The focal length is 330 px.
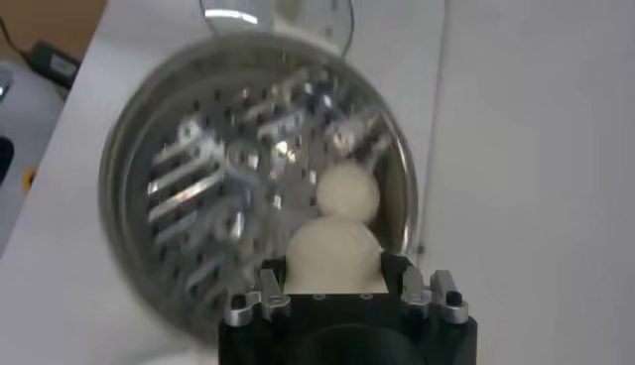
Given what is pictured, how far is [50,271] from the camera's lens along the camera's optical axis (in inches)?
15.54

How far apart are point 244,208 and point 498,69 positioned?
1.885ft

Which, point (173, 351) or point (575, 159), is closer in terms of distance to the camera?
point (173, 351)

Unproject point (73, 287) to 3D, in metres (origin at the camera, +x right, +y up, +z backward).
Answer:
(-0.304, -0.124, -0.401)

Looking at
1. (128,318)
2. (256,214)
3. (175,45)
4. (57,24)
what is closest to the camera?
(256,214)

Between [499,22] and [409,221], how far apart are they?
1.756ft

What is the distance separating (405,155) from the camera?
0.374 metres

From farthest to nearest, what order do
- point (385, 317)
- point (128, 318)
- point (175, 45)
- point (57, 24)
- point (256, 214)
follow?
point (57, 24), point (175, 45), point (128, 318), point (256, 214), point (385, 317)

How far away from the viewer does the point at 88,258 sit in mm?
411

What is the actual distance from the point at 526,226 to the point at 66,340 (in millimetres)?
699

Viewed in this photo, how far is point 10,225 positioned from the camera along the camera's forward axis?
2.669 ft

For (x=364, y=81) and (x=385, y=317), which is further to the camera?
(x=364, y=81)

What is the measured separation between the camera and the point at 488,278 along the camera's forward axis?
560mm

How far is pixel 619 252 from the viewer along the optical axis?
61.1 centimetres

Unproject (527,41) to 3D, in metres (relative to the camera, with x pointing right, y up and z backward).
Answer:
(0.398, 0.280, -0.630)

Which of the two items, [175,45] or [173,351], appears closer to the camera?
[173,351]

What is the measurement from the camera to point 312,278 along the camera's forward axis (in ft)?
0.705

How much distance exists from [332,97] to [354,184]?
10.3 centimetres

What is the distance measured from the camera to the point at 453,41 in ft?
2.297

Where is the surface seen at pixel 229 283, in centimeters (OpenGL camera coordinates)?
(-9.2, -9.7, -33.0)

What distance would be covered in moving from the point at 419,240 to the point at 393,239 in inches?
9.87

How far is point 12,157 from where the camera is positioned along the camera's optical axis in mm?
819

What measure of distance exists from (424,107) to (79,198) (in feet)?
1.933
